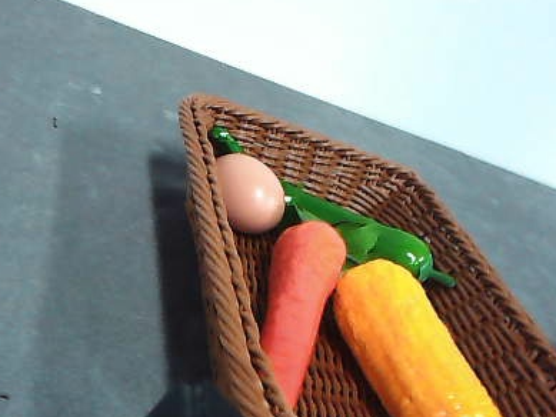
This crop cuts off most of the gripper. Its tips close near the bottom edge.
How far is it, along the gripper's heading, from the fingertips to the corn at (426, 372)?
15cm.
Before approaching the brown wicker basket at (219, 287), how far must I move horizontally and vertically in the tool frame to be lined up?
1cm to the right; 4cm down.
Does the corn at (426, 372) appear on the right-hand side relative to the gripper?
Yes.
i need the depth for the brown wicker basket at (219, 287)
27cm.
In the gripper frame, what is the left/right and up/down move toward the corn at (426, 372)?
11cm to the right; 9cm down.
